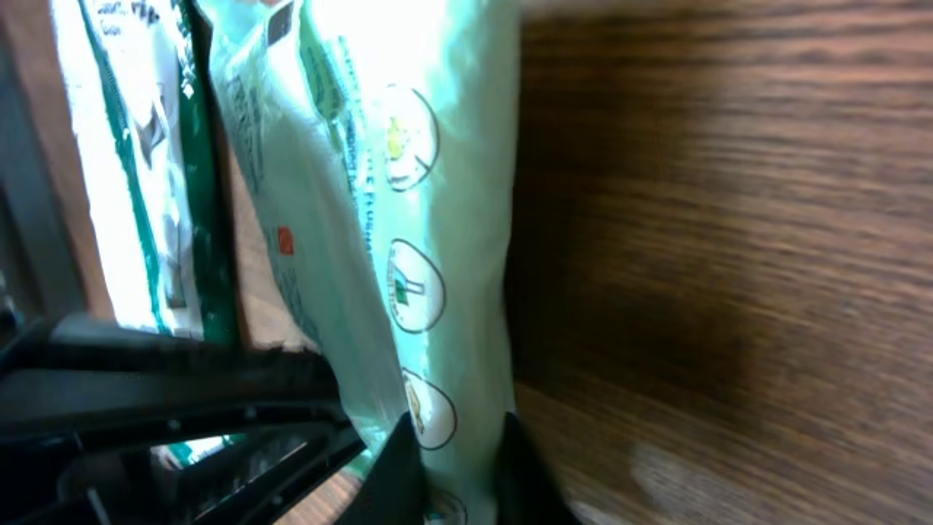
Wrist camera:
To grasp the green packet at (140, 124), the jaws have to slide left.
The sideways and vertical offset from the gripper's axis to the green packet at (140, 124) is 12.3 centimeters to the left and 4.4 centimeters up.
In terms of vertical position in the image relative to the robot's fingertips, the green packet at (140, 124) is further up.
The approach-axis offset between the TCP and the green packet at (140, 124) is 11.1 centimeters.
